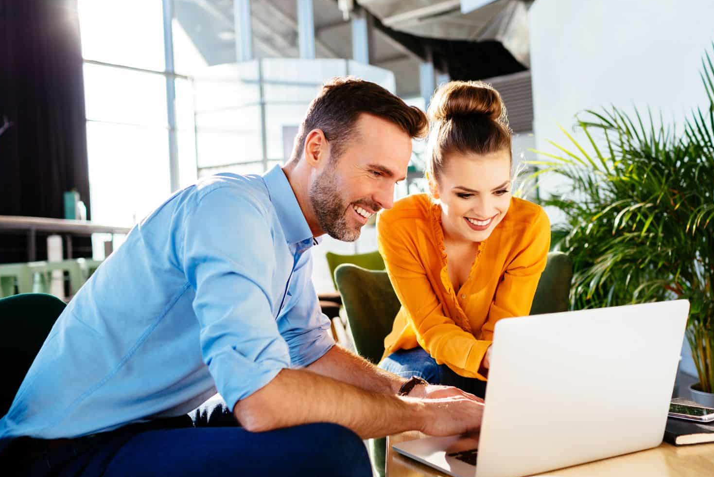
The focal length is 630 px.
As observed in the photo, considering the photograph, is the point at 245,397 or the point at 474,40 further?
the point at 474,40

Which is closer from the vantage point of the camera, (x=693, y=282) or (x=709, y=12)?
(x=693, y=282)

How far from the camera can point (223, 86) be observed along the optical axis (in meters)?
8.70

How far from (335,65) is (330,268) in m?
6.08

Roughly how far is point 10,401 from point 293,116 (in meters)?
7.83

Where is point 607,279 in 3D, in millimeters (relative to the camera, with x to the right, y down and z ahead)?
(1064, 174, 2702)

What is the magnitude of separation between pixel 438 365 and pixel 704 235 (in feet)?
4.32

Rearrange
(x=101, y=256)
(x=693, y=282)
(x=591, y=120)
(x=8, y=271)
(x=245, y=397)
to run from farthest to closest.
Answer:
(x=101, y=256) > (x=591, y=120) > (x=8, y=271) > (x=693, y=282) > (x=245, y=397)

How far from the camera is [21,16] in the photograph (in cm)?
678

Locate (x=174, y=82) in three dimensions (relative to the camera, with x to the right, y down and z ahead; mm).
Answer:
(-2447, -2094, 8512)

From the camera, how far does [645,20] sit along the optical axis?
3817 mm

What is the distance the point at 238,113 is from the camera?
8679mm

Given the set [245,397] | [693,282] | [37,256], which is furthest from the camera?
[37,256]

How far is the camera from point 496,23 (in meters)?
9.17

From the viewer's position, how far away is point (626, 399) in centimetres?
95

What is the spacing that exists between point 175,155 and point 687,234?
7142 millimetres

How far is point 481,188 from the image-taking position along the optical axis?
178 centimetres

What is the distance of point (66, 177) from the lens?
7.22 metres

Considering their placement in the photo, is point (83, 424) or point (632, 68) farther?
point (632, 68)

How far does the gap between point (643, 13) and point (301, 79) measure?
18.8ft

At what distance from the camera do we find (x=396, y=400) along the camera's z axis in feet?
3.49

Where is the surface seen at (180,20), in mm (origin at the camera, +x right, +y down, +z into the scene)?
(-2434, -2995, 8727)

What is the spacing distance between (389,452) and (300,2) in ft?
31.5
